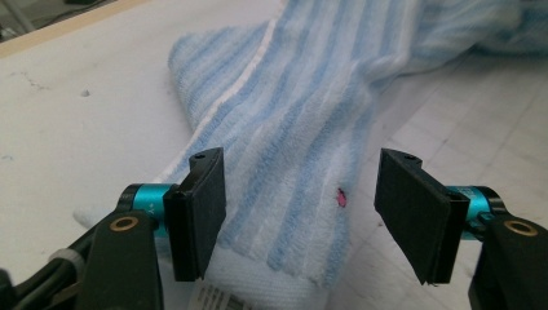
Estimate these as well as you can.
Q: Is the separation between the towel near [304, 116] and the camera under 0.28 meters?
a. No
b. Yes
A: b. Yes
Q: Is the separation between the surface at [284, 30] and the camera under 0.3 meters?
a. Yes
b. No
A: a. Yes
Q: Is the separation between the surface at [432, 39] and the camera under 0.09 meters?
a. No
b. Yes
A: a. No
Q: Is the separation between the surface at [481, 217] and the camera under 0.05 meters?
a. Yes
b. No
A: b. No
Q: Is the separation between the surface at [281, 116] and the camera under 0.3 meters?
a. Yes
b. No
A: a. Yes
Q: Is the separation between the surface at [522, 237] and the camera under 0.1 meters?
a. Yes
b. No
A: a. Yes
